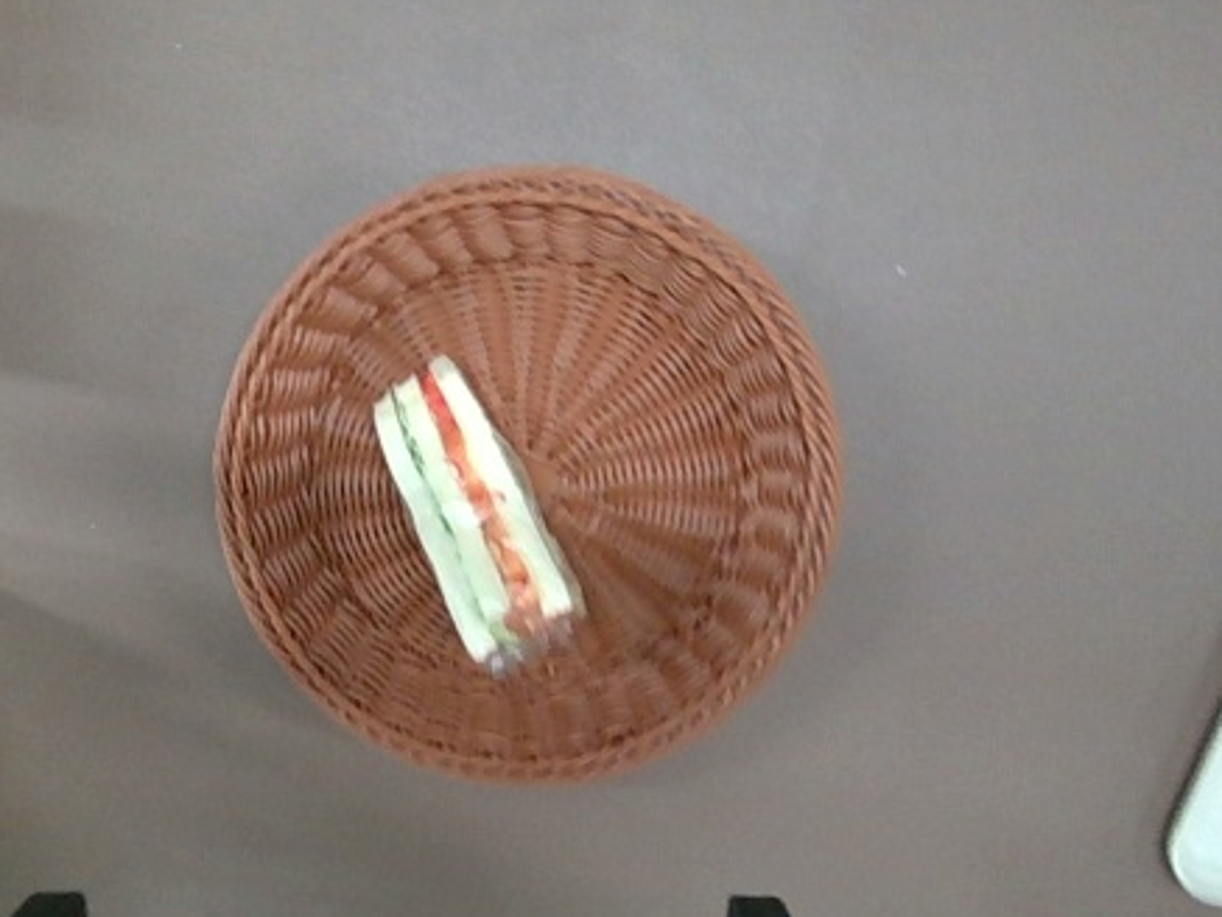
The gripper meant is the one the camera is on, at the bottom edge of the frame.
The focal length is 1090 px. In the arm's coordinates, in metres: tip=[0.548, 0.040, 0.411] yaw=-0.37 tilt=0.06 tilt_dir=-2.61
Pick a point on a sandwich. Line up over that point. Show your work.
Sandwich: pixel (476, 510)
Where the gripper would land: (491, 533)
Error right in the picture ~ -0.006 m
Error up in the picture ~ 0.008 m
Picture right, in the arm's axes = (cos(yaw), sin(yaw)) = (cos(-0.37), sin(-0.37)) = (0.932, -0.362)
Picture up, in the arm's axes = (-sin(yaw), cos(yaw)) = (0.362, 0.932)
Move = error right * picture right + error up * picture up = -0.006 * (0.932, -0.362) + 0.008 * (0.362, 0.932) = (-0.003, 0.010) m
Goal = tip + move = (0.548, 0.040) + (-0.003, 0.010) = (0.545, 0.050) m
Length of the move = sqrt((-0.003)**2 + 0.010**2) = 0.010 m
Lined up to begin with (within 0.02 m)? 0.010 < 0.02, so yes
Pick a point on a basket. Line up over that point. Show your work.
Basket: pixel (714, 440)
Where the gripper would land: (491, 533)
Error right in the picture ~ 0.108 m
Error up in the picture ~ 0.030 m
Picture right, in the arm's axes = (cos(yaw), sin(yaw)) = (cos(-0.37), sin(-0.37)) = (0.932, -0.362)
Picture up, in the arm's axes = (-sin(yaw), cos(yaw)) = (0.362, 0.932)
Move = error right * picture right + error up * picture up = 0.108 * (0.932, -0.362) + 0.030 * (0.362, 0.932) = (0.112, -0.011) m
Goal = tip + move = (0.548, 0.040) + (0.112, -0.011) = (0.660, 0.029) m
Length of the move = sqrt(0.112**2 + (-0.011)**2) = 0.113 m
Lined up to begin with (within 0.02 m)? 0.113 >= 0.02, so no
